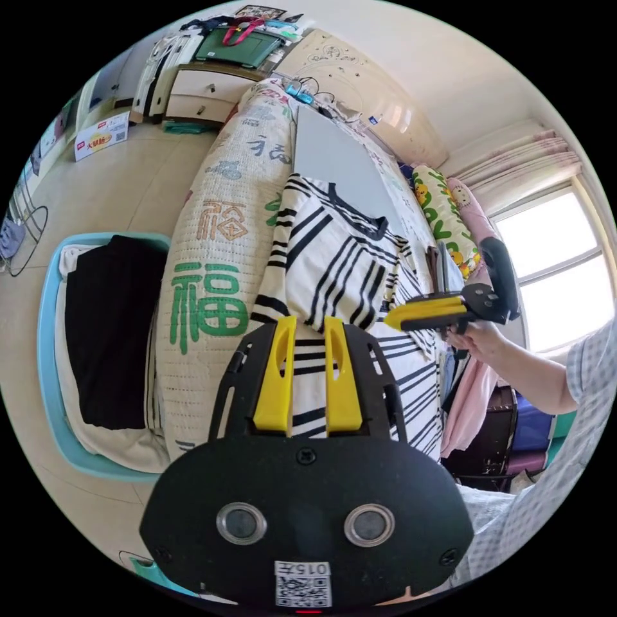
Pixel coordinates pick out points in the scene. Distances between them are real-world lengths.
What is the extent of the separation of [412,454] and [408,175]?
6.210 feet

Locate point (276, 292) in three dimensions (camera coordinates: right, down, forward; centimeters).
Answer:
(-4.3, -2.7, 21.4)

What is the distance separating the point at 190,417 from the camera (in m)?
0.139

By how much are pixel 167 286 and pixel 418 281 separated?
56.4cm

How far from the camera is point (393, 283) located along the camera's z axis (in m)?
0.383

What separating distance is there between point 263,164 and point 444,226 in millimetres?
1297

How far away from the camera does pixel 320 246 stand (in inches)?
10.70

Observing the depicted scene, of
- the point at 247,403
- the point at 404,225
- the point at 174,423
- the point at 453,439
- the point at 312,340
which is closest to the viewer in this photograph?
the point at 247,403

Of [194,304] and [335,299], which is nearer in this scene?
[194,304]

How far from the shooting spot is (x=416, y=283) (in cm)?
45.7

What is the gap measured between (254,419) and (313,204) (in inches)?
12.71

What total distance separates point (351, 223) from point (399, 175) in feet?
4.154

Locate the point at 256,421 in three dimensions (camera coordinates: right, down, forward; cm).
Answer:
(-2.2, 4.1, 6.1)

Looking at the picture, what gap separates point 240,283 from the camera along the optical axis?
20.3 centimetres

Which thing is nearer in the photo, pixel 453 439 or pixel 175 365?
pixel 175 365

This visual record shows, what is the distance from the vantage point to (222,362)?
16.8cm

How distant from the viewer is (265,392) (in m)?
0.072

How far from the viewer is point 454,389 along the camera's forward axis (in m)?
0.464

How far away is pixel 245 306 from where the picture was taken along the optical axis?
19.8 cm

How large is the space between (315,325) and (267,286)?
0.250ft

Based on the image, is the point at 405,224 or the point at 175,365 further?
the point at 405,224

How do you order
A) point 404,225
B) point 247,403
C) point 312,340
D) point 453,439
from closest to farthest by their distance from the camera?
point 247,403
point 312,340
point 453,439
point 404,225

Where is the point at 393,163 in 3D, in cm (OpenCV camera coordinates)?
(69.0, -128.3, 111.1)
